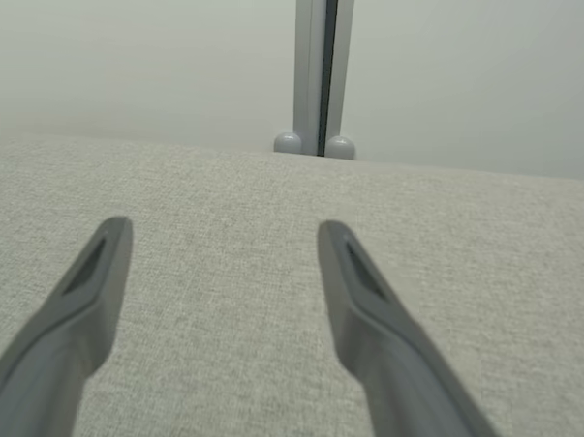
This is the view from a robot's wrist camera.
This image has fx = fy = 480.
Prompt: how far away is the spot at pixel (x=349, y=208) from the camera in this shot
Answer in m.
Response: I'd say 0.29m.

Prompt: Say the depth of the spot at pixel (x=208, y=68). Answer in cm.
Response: It's about 62cm away.

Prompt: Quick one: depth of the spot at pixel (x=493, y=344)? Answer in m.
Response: Roughly 0.21m.

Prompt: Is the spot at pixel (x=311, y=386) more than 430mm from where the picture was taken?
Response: No.

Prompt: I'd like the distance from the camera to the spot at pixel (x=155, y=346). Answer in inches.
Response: Close to 8in.

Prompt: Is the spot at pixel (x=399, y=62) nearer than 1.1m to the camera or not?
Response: Yes.

